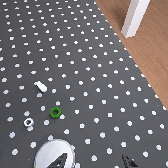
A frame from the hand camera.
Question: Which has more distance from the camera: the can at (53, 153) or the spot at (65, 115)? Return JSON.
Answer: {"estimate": "spot at (65, 115)"}

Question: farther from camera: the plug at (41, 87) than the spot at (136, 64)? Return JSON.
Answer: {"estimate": false}

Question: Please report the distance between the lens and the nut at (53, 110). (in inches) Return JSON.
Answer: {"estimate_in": 15.4}

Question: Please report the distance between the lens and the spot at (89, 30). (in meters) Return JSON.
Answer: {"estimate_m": 0.566}

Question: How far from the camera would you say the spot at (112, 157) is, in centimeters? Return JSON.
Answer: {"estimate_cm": 34.5}

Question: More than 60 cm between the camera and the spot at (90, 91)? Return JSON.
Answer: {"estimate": false}

